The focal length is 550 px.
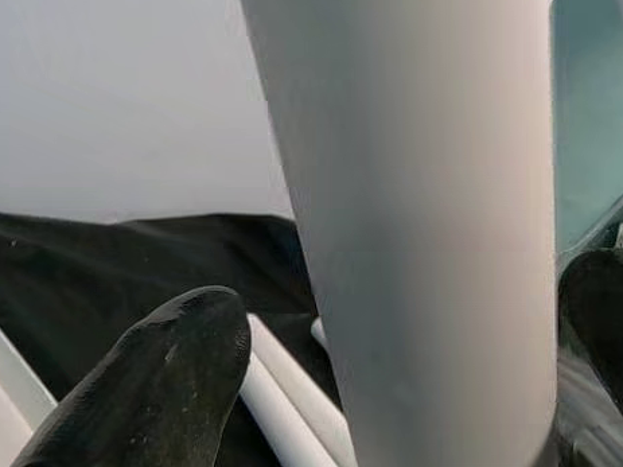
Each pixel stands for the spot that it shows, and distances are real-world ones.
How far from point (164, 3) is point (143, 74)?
7.3cm

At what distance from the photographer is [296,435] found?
389mm

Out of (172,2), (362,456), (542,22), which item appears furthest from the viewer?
(172,2)

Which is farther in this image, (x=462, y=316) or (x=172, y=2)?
(x=172, y=2)

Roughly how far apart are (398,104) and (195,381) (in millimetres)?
48

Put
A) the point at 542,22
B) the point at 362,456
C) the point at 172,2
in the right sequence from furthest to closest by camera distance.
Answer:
the point at 172,2
the point at 362,456
the point at 542,22

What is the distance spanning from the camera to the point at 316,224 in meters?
0.078

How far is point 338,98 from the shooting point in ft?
0.220

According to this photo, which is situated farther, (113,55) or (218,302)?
(113,55)

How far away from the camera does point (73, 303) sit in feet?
1.525

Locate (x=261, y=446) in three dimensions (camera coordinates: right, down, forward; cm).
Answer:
(-3.5, 15.2, 39.3)

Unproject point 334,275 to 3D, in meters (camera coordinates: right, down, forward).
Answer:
(0.003, 0.006, 0.080)

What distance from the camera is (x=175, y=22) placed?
54.9 centimetres

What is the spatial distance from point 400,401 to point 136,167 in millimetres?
582

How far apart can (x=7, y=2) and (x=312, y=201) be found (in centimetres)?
50.4

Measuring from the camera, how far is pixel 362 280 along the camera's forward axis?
0.252ft

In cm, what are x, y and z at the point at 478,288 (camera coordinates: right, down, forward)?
(2.3, 0.8, 7.3)

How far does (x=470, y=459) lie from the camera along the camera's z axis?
0.081 meters

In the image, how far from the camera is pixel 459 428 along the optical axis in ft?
0.259

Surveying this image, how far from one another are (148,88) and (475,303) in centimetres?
55.7

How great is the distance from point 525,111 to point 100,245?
0.532 metres

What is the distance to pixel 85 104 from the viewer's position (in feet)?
1.800
